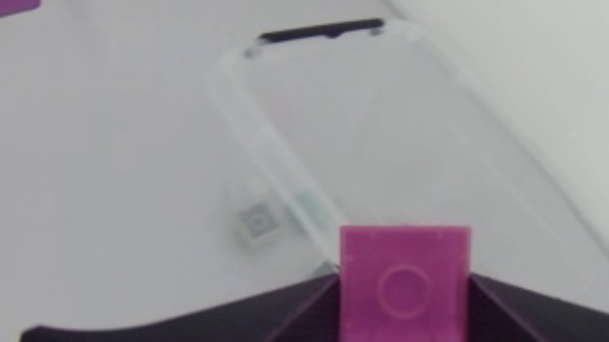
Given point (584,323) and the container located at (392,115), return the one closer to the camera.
Point (584,323).
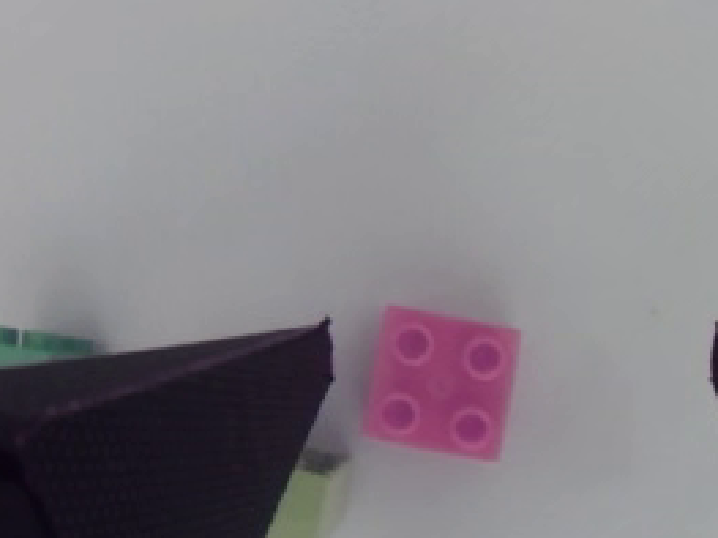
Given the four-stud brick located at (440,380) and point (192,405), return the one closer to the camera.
Point (192,405).
